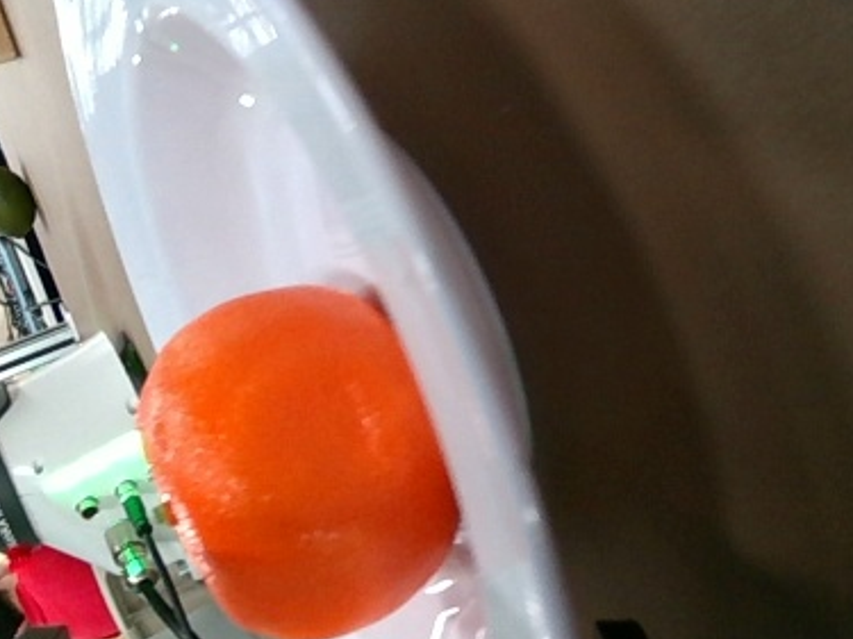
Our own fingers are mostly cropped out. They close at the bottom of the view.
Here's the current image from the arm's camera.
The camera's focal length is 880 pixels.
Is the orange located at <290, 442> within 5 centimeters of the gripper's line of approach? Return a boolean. true
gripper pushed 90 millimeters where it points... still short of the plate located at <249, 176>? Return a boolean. false
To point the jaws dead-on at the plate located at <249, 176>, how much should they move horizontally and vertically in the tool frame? left by 1.0 inches and up by 3.4 inches
